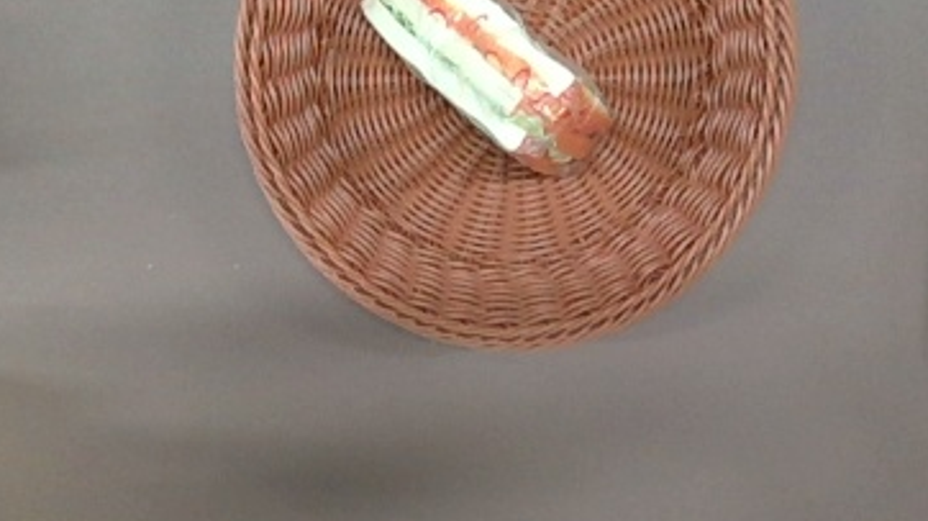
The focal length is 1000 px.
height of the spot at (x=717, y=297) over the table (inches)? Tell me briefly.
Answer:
Its height is 0.0 in.
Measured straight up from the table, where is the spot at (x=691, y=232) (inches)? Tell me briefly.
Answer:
It's 1.7 in up.
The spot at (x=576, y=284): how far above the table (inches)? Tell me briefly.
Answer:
It's 1.3 in up.
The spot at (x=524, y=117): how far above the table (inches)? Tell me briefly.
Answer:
Its height is 5.2 in.
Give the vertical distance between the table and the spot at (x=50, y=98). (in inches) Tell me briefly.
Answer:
Its height is 0.0 in.
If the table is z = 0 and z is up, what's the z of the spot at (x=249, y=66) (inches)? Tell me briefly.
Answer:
Its height is 2.1 in.
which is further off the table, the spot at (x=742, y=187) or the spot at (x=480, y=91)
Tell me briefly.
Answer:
It's the spot at (x=480, y=91).
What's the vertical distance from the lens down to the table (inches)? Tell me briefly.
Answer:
The camera is at 23.6 in.
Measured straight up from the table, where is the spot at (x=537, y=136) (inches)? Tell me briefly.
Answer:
Its height is 5.3 in.
